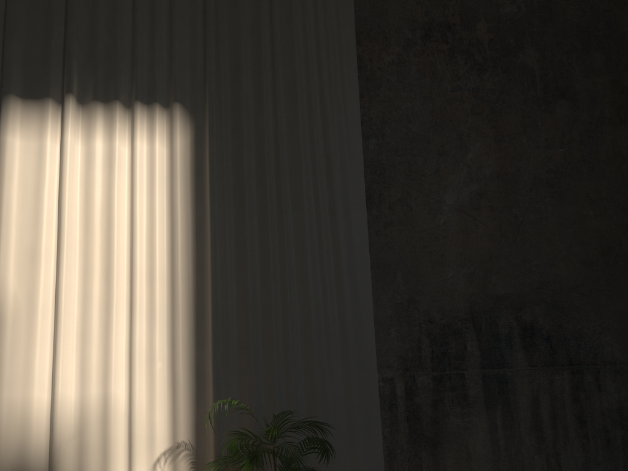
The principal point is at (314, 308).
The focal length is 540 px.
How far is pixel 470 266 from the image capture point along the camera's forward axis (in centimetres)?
586

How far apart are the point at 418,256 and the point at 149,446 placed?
3.31 m

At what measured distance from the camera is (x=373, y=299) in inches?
221

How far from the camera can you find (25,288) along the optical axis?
4984 mm

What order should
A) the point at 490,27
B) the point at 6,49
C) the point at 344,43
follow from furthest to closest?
the point at 490,27 > the point at 344,43 > the point at 6,49

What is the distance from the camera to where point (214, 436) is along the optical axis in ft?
16.1

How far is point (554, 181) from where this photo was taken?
20.3 ft

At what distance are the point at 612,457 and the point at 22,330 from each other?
6038mm

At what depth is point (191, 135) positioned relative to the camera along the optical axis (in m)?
5.51

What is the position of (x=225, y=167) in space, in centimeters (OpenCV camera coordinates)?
(-89, -143, 547)

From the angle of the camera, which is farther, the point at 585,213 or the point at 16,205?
the point at 585,213

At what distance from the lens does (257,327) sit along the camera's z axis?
206 inches

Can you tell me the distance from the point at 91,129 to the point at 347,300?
10.00 ft

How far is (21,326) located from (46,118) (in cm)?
205

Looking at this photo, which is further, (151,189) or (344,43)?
(344,43)

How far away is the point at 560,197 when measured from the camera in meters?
6.17

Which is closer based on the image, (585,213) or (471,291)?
(471,291)

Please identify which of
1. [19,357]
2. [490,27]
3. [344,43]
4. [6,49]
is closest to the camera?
[19,357]

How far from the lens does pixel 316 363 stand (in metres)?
5.25

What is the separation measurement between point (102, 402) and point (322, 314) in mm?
2203

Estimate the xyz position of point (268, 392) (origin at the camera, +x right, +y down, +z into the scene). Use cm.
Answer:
(-43, 80, 514)

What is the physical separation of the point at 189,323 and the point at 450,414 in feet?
9.14

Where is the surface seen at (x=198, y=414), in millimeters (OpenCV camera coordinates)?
(-1082, 991, 5045)
